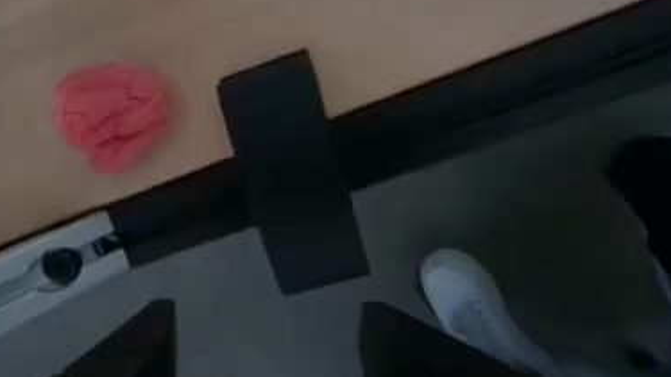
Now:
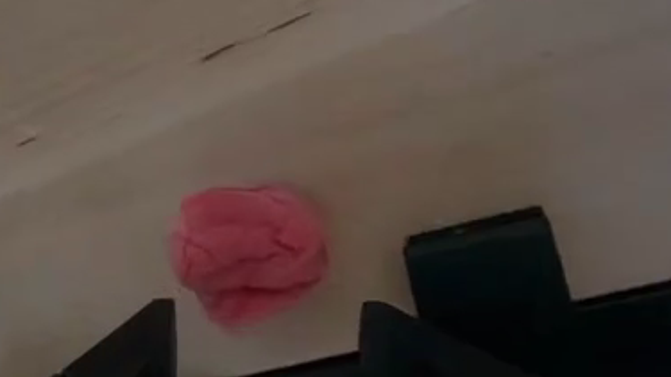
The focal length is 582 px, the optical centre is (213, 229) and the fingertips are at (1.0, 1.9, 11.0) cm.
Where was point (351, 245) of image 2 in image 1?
[183, 89]
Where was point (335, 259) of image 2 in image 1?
[173, 101]
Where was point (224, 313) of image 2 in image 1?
[99, 161]
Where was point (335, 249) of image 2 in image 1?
[172, 93]
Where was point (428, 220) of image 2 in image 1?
[233, 65]
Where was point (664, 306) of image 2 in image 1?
[384, 115]
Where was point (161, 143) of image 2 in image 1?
[34, 24]
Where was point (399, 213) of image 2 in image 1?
[212, 63]
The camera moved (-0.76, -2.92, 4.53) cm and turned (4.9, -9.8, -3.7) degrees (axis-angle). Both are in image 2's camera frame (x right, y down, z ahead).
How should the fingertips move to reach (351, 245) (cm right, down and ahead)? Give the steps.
Match in image 1: (183, 89)
Lens distortion: small
Without the rotation = (183, 89) rotated by (-4.9, 9.8, 3.7) degrees = (290, 142)
Disparity in y = 142 - 245 = -103 px
Pixels from centre = 142 - 229 = -87 px
Depth = (focal length · move down - pixels from centre · move ahead) / disparity = (582 · (-2.92) - (-87) · 4.53) / (-103) = (-1699.44 - (-394.11)) / (-103) = -1305.33 / (-103) = 12.7 cm
Right of the camera = (x - centre x) · depth / focal length = (351 - 213) · 12.7 / 582 = 3.0 cm
Down from the camera = (y - centre y) · depth / focal length = (245 - 229) · 12.7 / 582 = 0.3 cm
Offset = (right, down, depth) - fingertips = (3.0, 0.3, 12.7) - (1.0, 1.9, 11.0) = (2.0, -1.6, 1.7) cm
Would closing now pinch that exact spot? no
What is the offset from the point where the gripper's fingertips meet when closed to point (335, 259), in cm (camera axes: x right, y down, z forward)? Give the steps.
Match in image 1: (173, 101)
Lens distortion: small
Without the rotation = (173, 101) rotated by (-4.9, 9.8, 3.7) degrees = (279, 153)
Disparity in y = 153 - 259 = -106 px
Pixels from centre = 153 - 229 = -76 px
Depth = (focal length · move down - pixels from centre · move ahead) / disparity = (582 · (-2.92) - (-76) · 4.53) / (-106) = (-1699.44 - (-344.28)) / (-106) = -1355.16 / (-106) = 12.8 cm
Right of the camera = (x - centre x) · depth / focal length = (335 - 213) · 12.8 / 582 = 2.7 cm
Down from the camera = (y - centre y) · depth / focal length = (259 - 229) · 12.8 / 582 = 0.7 cm
Offset = (right, down, depth) - fingertips = (2.7, 0.7, 12.8) - (1.0, 1.9, 11.0) = (1.7, -1.2, 1.8) cm
Would closing now pinch that exact spot? no
